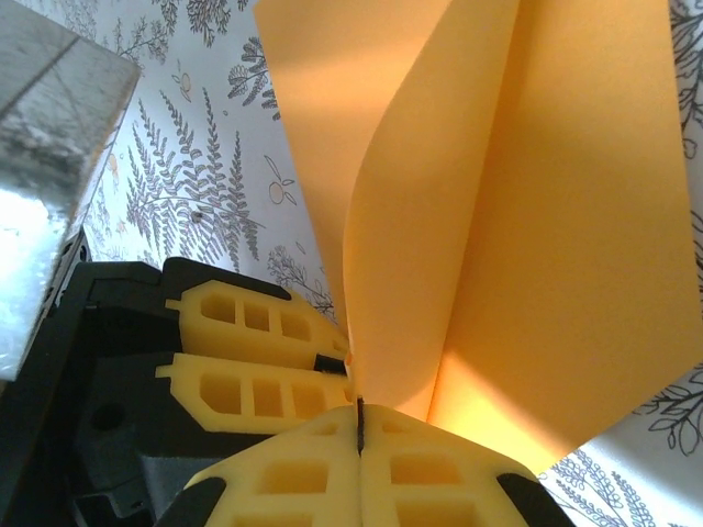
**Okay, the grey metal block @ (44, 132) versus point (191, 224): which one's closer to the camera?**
the grey metal block @ (44, 132)

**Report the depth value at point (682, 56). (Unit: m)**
0.066 m

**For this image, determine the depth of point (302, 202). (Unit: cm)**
14.2 cm

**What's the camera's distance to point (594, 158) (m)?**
0.075 m

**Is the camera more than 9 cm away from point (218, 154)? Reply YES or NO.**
YES

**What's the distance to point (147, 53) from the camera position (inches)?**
7.9 in

